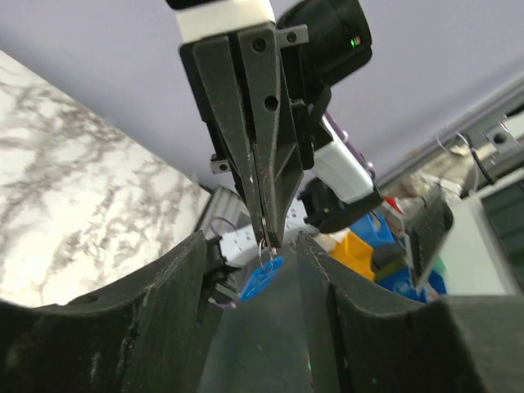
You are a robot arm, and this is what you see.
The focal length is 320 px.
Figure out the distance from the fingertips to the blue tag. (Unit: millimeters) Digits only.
48
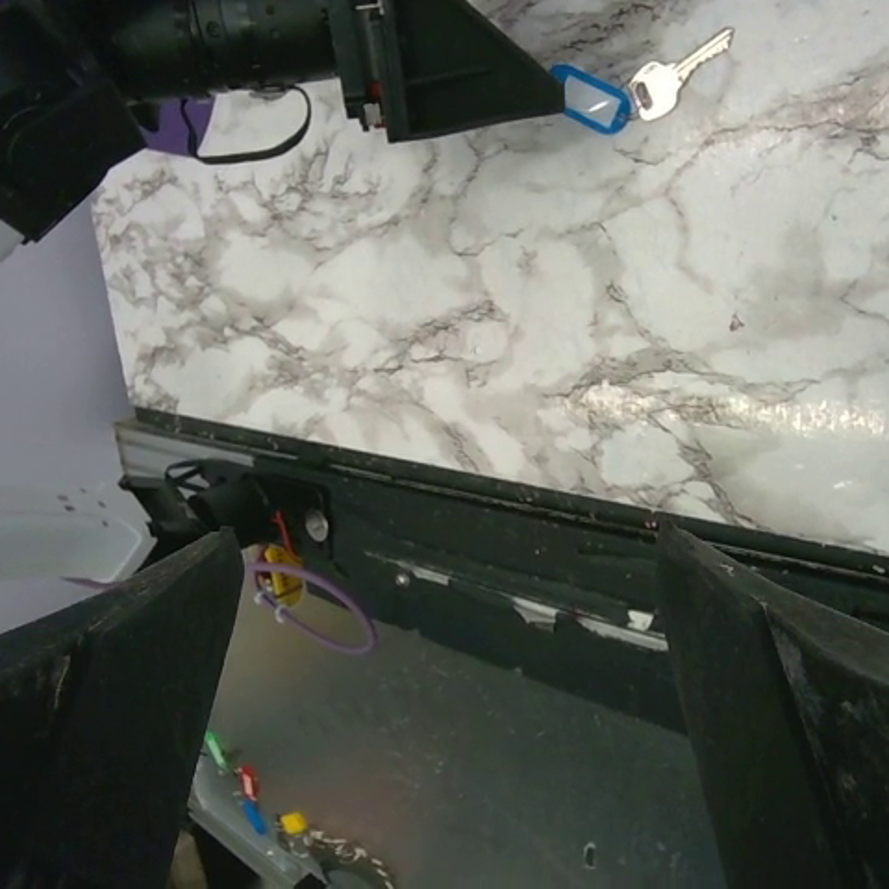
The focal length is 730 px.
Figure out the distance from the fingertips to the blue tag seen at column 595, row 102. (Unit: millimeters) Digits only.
307
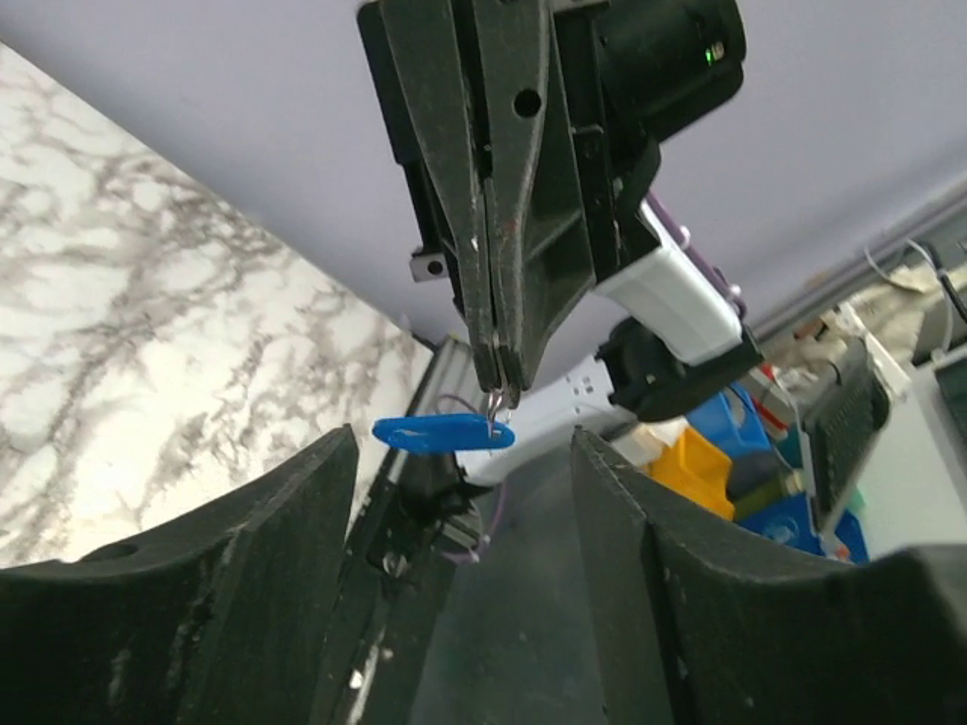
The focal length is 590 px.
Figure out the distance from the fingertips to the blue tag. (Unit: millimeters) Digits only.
25
